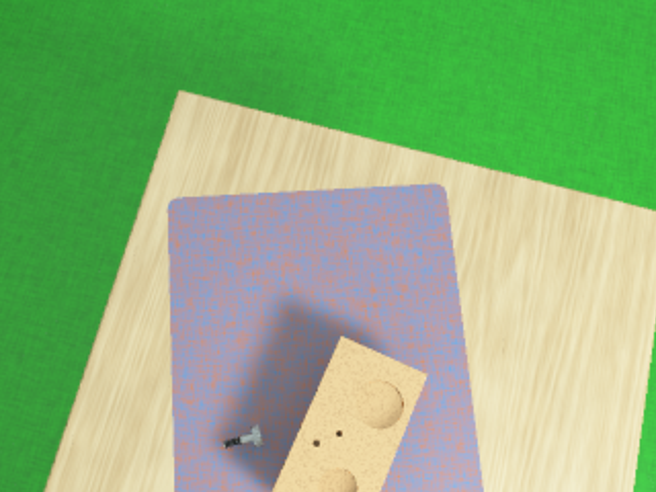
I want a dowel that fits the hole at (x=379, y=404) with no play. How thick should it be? Approximately 4.0cm
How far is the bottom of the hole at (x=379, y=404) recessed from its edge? Approximately 0.7cm
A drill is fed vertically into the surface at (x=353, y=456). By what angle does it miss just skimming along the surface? Approximately 89 degrees
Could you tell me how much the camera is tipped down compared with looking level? Approximately 73 degrees
